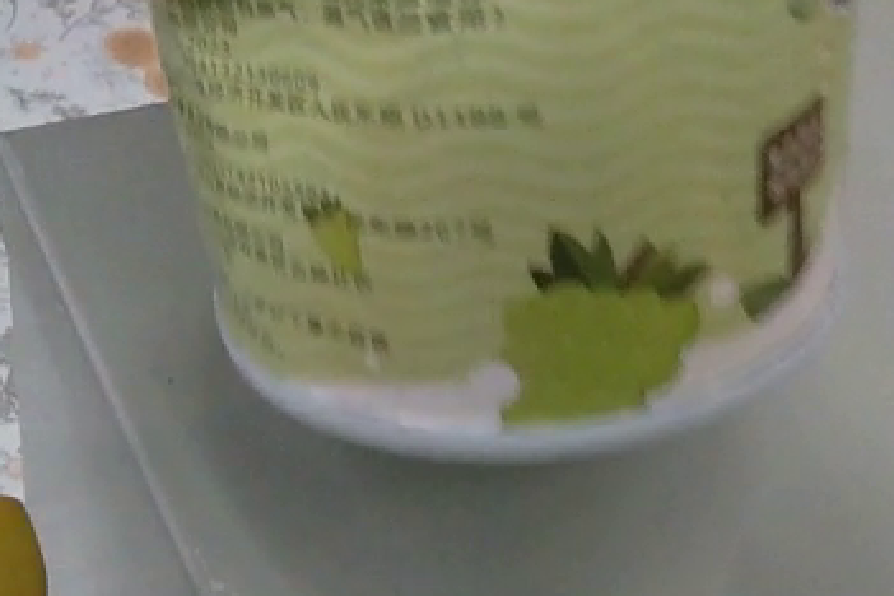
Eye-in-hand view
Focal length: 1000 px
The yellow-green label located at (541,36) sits 4.9 cm from the gripper's fingertips.
